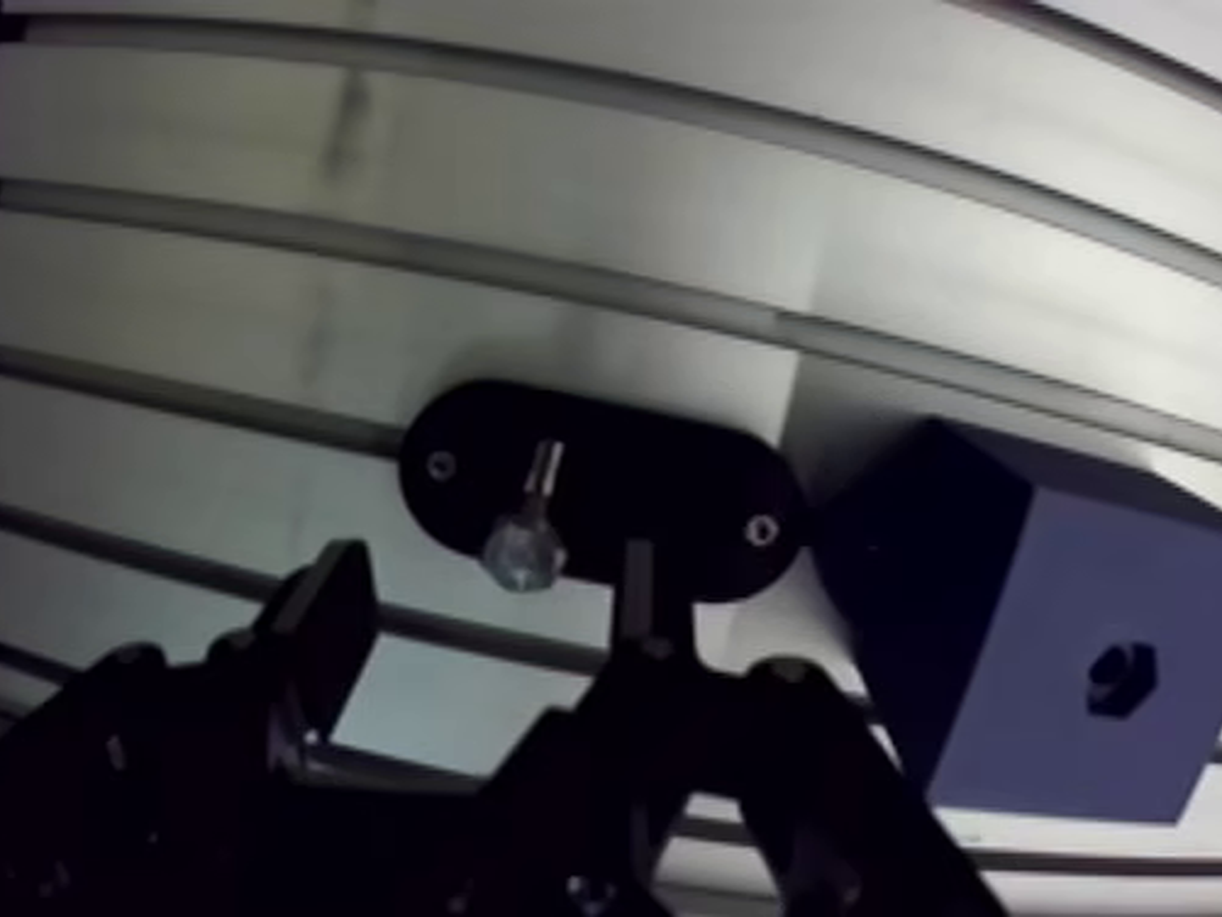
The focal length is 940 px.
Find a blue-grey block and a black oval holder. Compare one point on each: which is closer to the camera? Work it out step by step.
Blue-grey block: pixel (1052, 593), depth ≈ 17.8 cm
Black oval holder: pixel (676, 481), depth ≈ 23.2 cm
Compare the depths: 17.8 < 23.2
Closer to the camera: blue-grey block
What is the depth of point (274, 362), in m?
0.232
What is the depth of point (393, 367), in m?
0.234
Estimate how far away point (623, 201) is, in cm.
22.4
